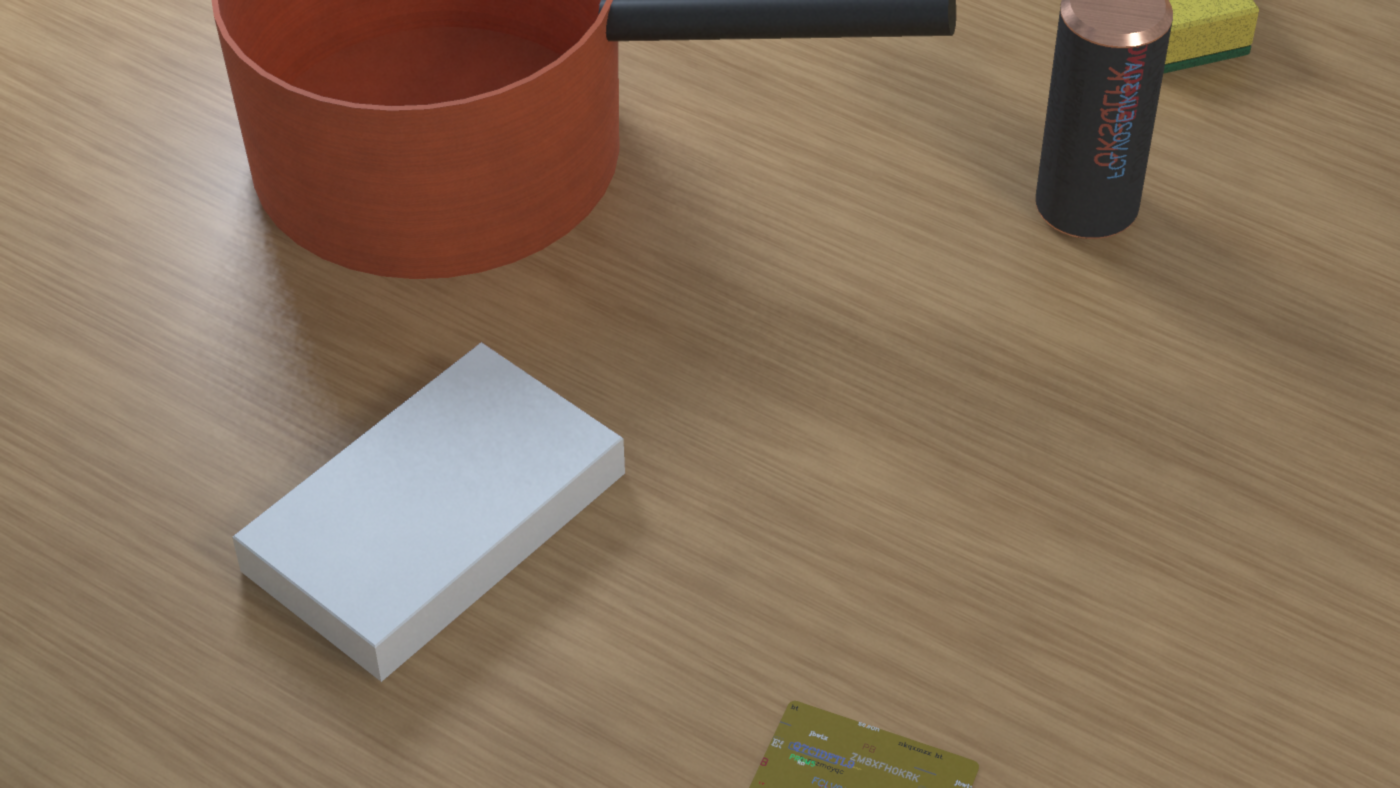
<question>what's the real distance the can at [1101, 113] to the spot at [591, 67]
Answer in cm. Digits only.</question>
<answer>24.7</answer>
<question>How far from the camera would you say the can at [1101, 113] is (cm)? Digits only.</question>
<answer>116.5</answer>
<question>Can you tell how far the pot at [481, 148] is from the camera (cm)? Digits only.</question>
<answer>115.8</answer>
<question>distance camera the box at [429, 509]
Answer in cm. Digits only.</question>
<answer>108.5</answer>
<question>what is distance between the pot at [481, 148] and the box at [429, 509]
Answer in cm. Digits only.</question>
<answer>18.5</answer>
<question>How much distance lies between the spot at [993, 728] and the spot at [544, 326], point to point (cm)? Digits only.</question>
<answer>31.1</answer>
